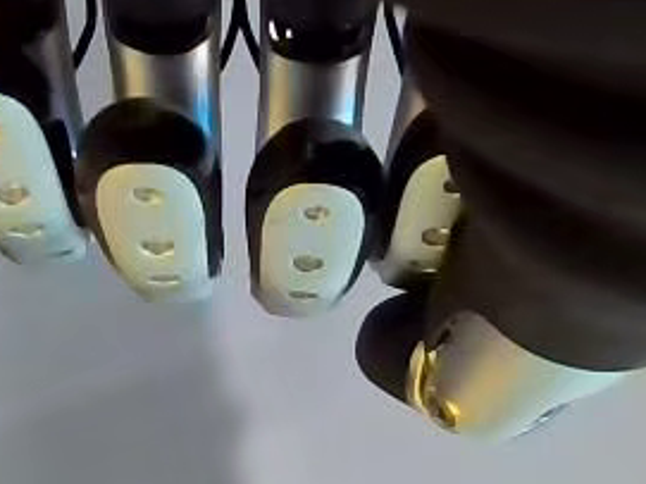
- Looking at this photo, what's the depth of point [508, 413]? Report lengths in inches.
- 4.6 inches or so.
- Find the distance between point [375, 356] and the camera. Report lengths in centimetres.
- About 13.8 centimetres from the camera.
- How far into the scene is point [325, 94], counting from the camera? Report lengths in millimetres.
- Estimated at 122 millimetres.
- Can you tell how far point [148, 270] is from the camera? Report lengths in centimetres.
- 14.2 centimetres, roughly.
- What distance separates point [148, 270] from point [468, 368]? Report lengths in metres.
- Straight line: 0.066 metres.
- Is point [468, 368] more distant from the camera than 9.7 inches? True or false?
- false
